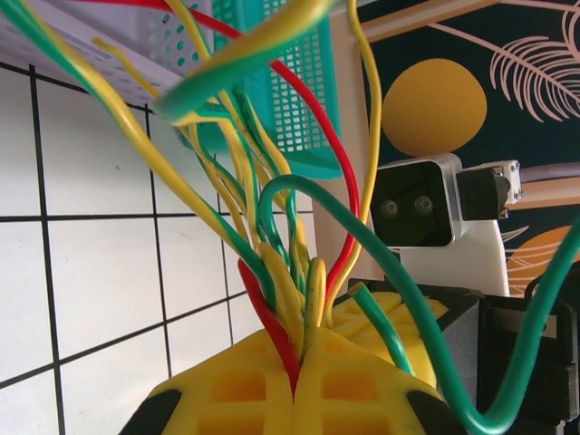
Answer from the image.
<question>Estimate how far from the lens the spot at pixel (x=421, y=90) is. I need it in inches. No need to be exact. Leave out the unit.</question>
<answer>26</answer>
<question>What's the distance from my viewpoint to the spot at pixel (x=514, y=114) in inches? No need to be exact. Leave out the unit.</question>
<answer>23</answer>
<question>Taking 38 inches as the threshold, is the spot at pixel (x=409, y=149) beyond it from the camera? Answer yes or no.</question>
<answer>No</answer>
